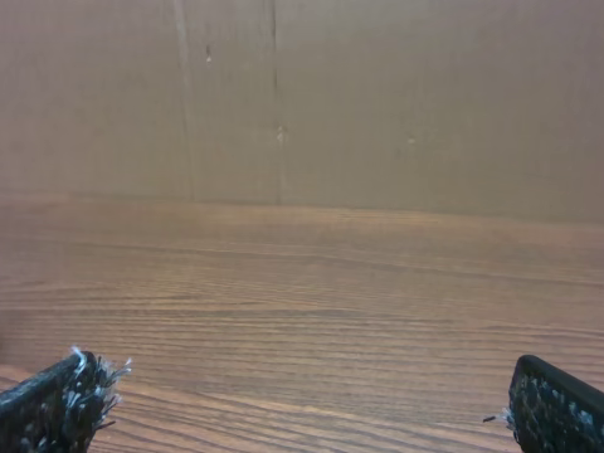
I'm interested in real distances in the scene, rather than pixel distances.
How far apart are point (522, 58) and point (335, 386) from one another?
0.46 metres

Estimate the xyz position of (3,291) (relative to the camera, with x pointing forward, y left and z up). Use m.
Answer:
(0.454, 0.328, -0.071)

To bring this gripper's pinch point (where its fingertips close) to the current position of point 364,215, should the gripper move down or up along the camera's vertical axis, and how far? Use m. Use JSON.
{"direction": "up", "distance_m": 0.050}

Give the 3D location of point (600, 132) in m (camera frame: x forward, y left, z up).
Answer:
(0.520, -0.393, 0.123)

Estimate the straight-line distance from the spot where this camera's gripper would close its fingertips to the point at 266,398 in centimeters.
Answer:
23.9

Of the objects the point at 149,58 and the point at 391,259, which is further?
the point at 149,58

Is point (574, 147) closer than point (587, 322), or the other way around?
point (587, 322)

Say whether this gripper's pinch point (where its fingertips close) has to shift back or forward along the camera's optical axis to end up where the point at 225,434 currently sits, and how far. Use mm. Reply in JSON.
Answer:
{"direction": "forward", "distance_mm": 191}

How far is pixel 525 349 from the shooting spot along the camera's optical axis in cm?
34.8

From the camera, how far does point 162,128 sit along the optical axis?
0.64 m

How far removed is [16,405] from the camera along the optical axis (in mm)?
69

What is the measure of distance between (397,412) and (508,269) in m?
0.25

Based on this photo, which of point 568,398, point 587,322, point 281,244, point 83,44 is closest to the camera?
point 568,398

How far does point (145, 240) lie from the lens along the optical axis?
1.812 ft

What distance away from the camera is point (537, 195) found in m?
0.57

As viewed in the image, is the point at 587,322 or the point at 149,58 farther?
the point at 149,58

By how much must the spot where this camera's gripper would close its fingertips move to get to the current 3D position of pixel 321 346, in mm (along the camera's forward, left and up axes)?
(266, -15, -72)

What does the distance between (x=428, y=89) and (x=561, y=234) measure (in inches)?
10.34

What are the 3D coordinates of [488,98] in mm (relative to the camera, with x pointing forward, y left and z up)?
(532, -248, 170)

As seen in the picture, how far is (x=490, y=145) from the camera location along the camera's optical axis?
1.820 ft

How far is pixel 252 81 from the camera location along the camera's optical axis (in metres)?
0.58

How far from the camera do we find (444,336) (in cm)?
36.6

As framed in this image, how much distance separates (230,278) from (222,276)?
1.3 centimetres

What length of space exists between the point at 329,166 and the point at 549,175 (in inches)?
12.19

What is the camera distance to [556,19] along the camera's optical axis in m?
0.48

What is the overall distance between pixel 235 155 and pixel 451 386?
453mm

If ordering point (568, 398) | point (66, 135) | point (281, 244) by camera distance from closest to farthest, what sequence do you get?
point (568, 398) < point (281, 244) < point (66, 135)
